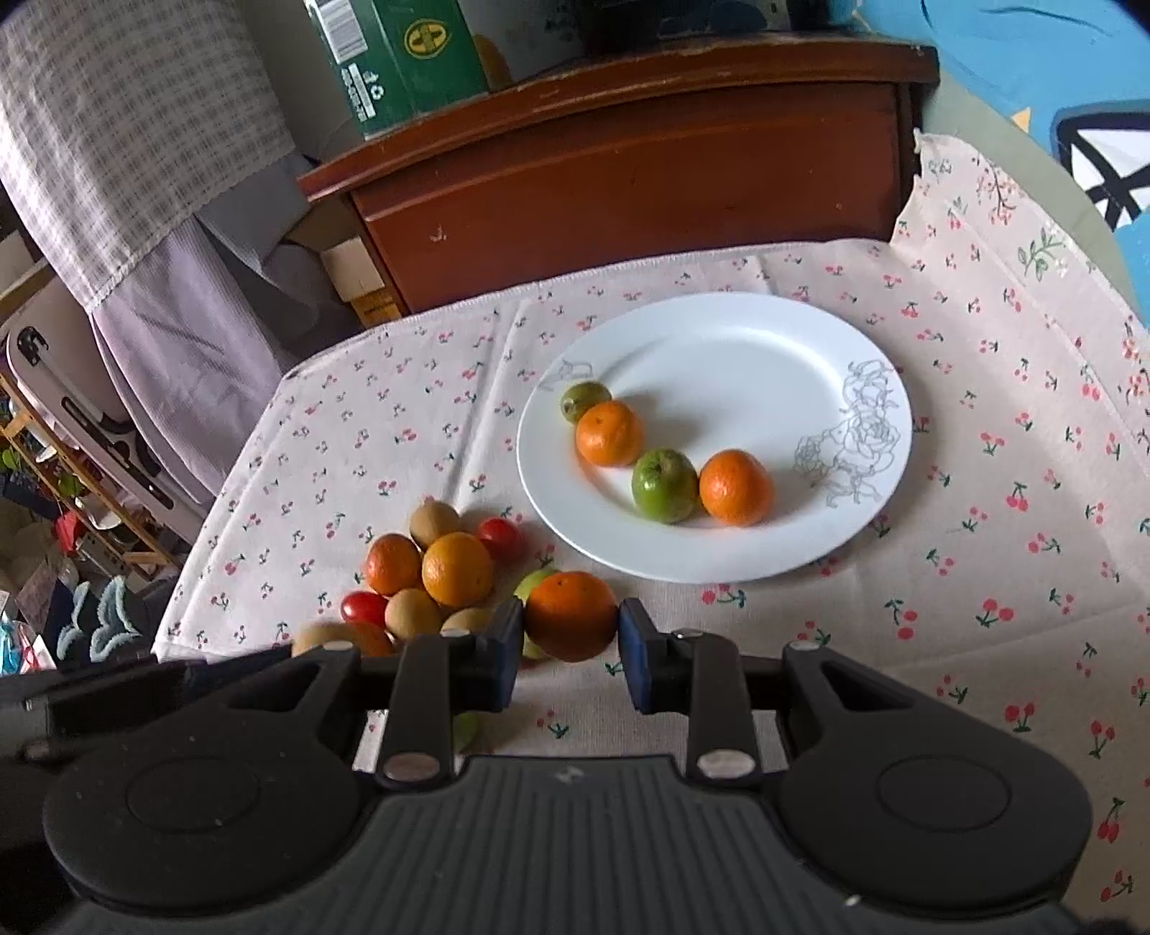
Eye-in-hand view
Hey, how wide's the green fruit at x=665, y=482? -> 0.028 m
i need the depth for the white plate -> 0.274 m
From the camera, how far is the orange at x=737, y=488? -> 0.203 m
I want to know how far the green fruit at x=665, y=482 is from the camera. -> 0.216 m
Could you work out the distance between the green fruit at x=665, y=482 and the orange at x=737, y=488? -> 0.030 m
